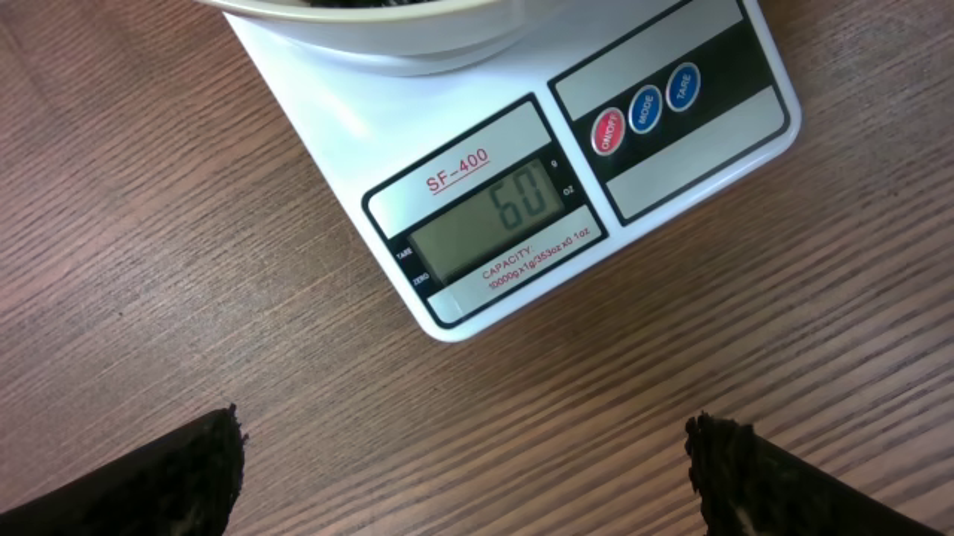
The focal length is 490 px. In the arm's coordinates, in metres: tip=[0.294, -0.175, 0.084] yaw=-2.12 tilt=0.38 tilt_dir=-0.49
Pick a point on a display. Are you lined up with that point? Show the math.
Display: pixel (517, 201)
Going straight down, the gripper lands at: (482, 338)
Gap right in the picture ≈ 0.012 m
Gap up in the picture ≈ 0.051 m
Picture right, in the arm's axes = (cos(yaw), sin(yaw)) = (cos(-2.12), sin(-2.12)) = (-0.522, -0.853)
Picture up, in the arm's axes = (-sin(yaw), cos(yaw)) = (0.853, -0.522)
Move = gap right × picture right + gap up × picture up = 0.012 × (-0.522, -0.853) + 0.051 × (0.853, -0.522) = (0.037, -0.037) m
New position = tip + move = (0.294, -0.175) + (0.037, -0.037) = (0.331, -0.212) m
Distance to move = √(0.037² + (-0.037)²) = 0.052 m
Lined up (within 0.02 m)? 0.052 ≥ 0.02, so no
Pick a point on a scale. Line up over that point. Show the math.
Scale: pixel (512, 163)
Going straight down, the gripper lands at: (482, 338)
Gap right in the picture ≈ 0.009 m
Gap up in the picture ≈ 0.063 m
Picture right, in the arm's axes = (cos(yaw), sin(yaw)) = (cos(-2.12), sin(-2.12)) = (-0.522, -0.853)
Picture up, in the arm's axes = (-sin(yaw), cos(yaw)) = (0.853, -0.522)
Move = gap right × picture right + gap up × picture up = 0.009 × (-0.522, -0.853) + 0.063 × (0.853, -0.522) = (0.049, -0.041) m
New position = tip + move = (0.294, -0.175) + (0.049, -0.041) = (0.343, -0.216) m
Distance to move = √(0.049² + (-0.041)²) = 0.064 m
Lined up before the move (within 0.02 m)? 0.064 ≥ 0.02, so no
